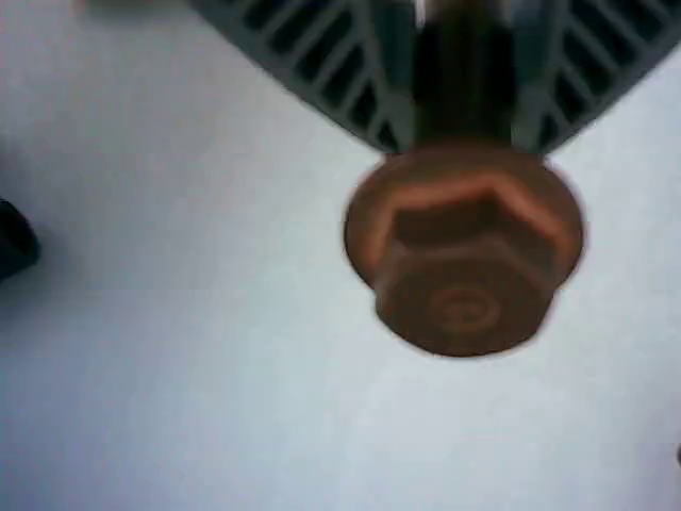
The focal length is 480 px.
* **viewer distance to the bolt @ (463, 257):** 6 centimeters
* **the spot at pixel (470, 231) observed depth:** 6 centimeters
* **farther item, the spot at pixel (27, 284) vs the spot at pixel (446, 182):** The spot at pixel (27, 284)
